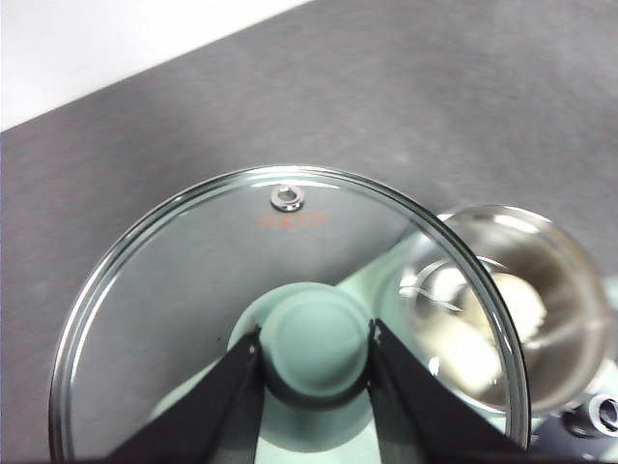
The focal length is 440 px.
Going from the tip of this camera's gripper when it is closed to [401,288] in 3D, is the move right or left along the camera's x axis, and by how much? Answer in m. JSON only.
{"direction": "right", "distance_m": 0.035}

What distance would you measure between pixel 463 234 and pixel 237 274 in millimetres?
232

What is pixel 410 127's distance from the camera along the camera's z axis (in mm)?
548

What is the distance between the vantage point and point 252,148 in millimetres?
518

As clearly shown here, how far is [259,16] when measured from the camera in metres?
0.597

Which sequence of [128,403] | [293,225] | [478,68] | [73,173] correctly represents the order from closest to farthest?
[128,403] < [293,225] < [73,173] < [478,68]

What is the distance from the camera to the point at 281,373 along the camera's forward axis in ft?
0.334

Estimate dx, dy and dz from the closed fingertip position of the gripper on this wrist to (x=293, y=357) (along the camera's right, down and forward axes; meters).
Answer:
(-0.006, 0.000, -0.019)

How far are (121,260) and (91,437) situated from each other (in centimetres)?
5.6

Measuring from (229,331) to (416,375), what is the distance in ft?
0.271

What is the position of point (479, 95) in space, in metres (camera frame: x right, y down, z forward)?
(0.214, -0.180, 0.579)

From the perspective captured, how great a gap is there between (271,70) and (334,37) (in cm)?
10.6

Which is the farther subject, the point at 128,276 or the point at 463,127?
the point at 463,127

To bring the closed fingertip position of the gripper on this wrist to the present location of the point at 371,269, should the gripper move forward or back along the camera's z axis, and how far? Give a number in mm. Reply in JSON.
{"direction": "forward", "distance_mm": 52}

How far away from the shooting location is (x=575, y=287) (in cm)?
33.7

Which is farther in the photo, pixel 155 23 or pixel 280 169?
pixel 155 23

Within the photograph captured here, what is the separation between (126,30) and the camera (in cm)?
48.6

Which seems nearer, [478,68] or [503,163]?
[503,163]

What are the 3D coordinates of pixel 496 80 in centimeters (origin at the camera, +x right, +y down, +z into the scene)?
(24.2, -20.4, 59.2)

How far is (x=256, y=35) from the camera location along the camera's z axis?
0.595m

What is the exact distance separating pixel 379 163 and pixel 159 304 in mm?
399

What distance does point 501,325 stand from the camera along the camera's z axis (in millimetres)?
160

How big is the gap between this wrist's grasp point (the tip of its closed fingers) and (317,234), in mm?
57

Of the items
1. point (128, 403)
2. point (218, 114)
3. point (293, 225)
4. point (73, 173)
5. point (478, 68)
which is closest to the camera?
point (128, 403)

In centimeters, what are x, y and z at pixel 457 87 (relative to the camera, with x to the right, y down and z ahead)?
(18.6, -19.1, 58.1)

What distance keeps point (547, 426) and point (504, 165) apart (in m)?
0.300

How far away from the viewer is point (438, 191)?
1.686 feet
